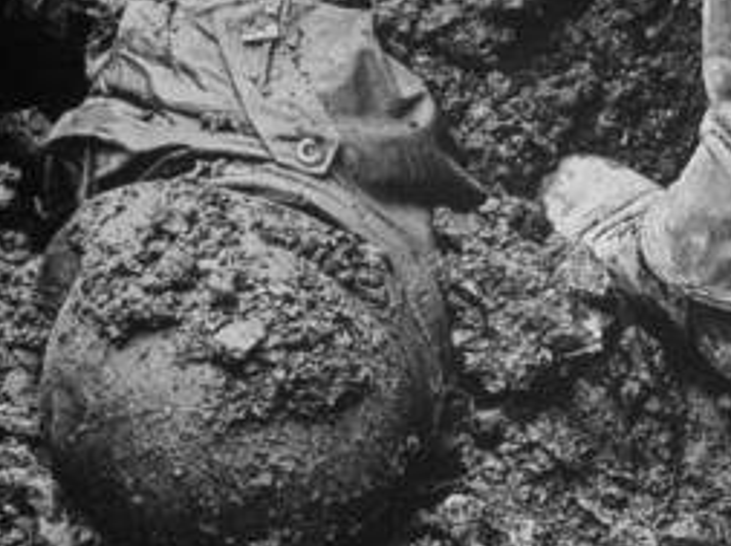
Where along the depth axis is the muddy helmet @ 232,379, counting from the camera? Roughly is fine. Around 115cm.
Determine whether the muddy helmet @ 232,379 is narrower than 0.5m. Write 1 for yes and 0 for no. 1
